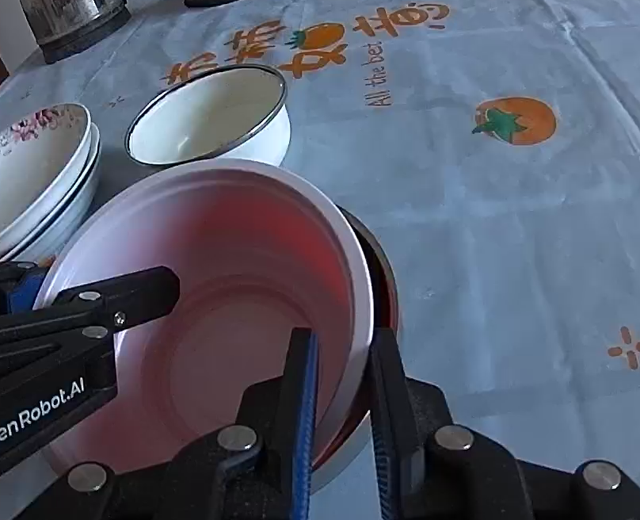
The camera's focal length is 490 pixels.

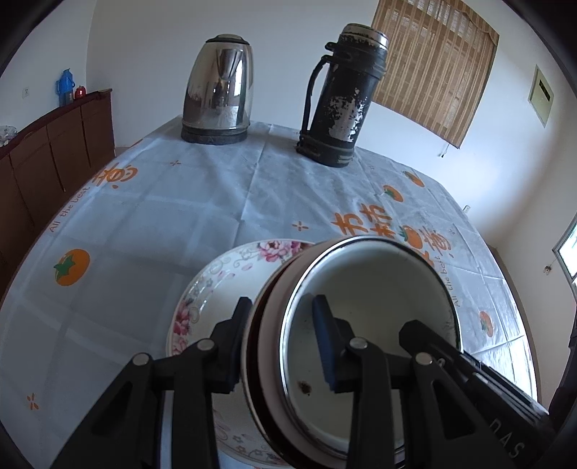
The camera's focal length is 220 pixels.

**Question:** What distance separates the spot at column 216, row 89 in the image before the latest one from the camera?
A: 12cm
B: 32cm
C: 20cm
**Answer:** B

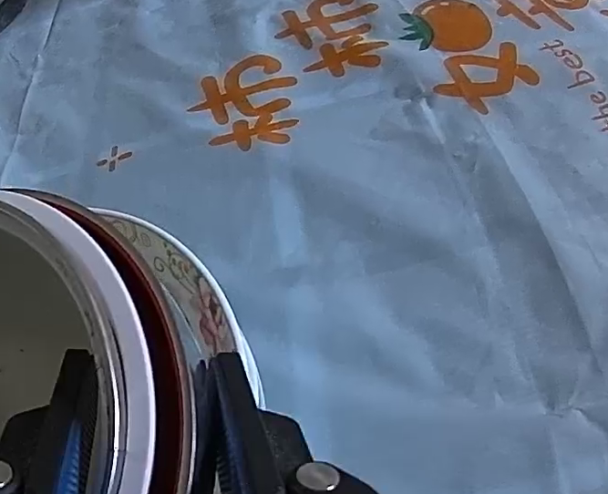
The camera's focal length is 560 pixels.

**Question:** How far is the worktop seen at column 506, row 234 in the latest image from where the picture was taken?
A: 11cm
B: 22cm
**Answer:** B

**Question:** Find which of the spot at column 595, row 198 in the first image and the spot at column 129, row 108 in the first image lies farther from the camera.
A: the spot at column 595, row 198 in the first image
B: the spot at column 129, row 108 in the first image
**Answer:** B

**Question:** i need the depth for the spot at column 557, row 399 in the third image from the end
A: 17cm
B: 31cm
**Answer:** A

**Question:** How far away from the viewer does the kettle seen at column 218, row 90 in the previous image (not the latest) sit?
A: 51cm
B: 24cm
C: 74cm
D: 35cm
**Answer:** D

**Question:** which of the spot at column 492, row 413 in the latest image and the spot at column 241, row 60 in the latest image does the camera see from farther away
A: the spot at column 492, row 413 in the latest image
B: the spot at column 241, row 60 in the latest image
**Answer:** B

